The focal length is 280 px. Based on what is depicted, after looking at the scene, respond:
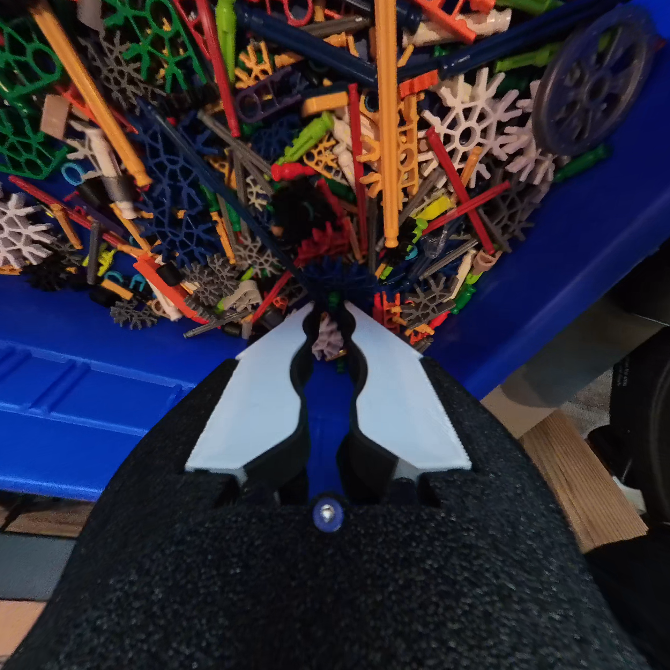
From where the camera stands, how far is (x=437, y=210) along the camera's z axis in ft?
0.414

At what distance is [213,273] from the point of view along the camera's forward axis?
0.472 ft

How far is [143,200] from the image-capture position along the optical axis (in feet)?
0.421

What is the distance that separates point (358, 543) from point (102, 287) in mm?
174

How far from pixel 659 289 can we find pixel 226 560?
0.771 feet

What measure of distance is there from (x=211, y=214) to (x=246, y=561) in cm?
13.2

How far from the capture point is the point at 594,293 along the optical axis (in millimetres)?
109

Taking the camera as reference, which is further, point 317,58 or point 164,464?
point 317,58

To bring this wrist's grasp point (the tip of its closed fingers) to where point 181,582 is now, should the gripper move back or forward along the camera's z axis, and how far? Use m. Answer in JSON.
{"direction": "back", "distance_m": 0.108}

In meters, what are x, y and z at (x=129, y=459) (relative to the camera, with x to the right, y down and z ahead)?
(-0.047, 0.028, 0.064)

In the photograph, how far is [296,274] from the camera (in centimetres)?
13.4

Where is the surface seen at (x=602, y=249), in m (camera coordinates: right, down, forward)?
(0.097, -0.031, 0.102)

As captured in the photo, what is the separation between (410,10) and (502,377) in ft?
0.475

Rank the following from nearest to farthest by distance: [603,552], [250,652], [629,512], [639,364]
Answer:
[250,652] < [639,364] < [603,552] < [629,512]

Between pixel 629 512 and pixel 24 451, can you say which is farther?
pixel 629 512

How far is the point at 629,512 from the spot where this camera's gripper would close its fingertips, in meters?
0.526

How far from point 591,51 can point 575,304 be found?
83mm

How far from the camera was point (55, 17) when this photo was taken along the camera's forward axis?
87mm

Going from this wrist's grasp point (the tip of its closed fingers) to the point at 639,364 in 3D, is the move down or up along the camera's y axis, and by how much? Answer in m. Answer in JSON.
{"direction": "down", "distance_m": 0.036}

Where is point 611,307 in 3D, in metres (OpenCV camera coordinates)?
(0.171, -0.017, 0.174)

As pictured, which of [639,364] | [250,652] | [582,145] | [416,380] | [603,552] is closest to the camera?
[250,652]

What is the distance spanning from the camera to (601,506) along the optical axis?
373mm

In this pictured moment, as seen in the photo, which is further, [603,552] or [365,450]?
[603,552]

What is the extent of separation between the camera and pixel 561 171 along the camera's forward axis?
0.115 metres

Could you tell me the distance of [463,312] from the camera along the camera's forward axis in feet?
0.519

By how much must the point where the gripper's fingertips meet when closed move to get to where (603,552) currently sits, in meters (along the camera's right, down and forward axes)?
(0.211, 0.186, 0.070)

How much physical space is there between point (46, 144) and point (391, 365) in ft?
0.542
